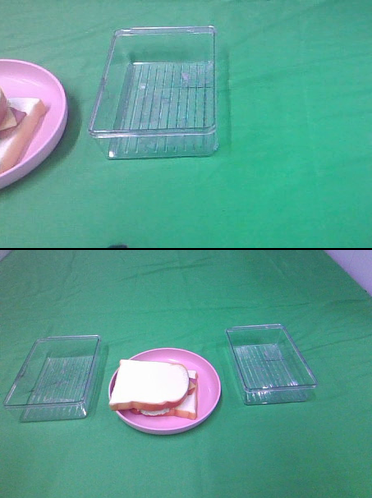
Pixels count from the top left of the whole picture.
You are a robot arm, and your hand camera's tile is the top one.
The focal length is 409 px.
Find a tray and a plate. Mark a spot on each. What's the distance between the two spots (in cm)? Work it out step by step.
Tray: at (158, 91), depth ≈ 53.3 cm
Plate: at (46, 103), depth ≈ 50.6 cm
Gap across the image ≈ 13.2 cm
Depth gap = 53.3 - 50.6 = 2.7 cm
Distance = sqrt(gap across the image^2 + depth gap^2) = sqrt(13.2^2 + 2.7^2) = 13.5 cm
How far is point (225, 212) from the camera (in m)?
0.416
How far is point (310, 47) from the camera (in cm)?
59.6
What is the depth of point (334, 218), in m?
0.412
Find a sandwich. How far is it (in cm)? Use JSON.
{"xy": [5, 131], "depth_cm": 44.5}
